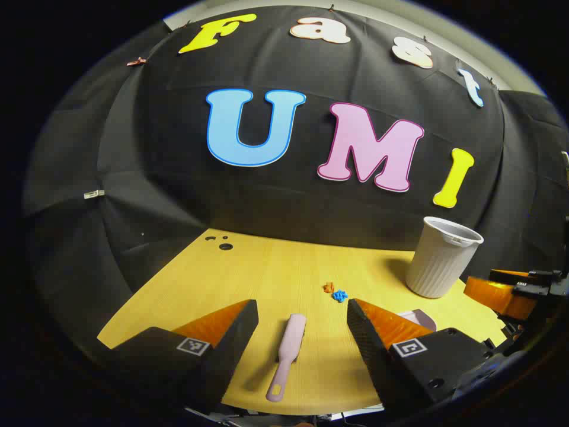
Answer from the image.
### What depth would a depth sensor at the camera report for the spot at column 195, row 92 in centimetres? No need to be exact.
Its depth is about 47 cm.

### How much distance separates the camera from the spot at column 400, row 258 in centimetres? No need to be exact.
Its depth is about 66 cm.

### Depth of the spot at column 428, row 185 from the viewer in centimetres? No need to be exact.
It's roughly 57 cm from the lens.

### depth from camera for the spot at column 139, row 191
[centimetres] No need to be exact.
About 60 cm.

### Work out how far the spot at column 195, row 92 is from the spot at column 322, row 268. [centimetres] No need to be exact.
Close to 81 cm.

### Please verify whether the lens is less than 30 cm from the spot at column 322, row 268. Answer yes or no.
no

### How much is the distance from the spot at column 400, row 258 to the spot at column 428, row 185 in centimetres? No need to be exact.
Estimated: 36 cm.

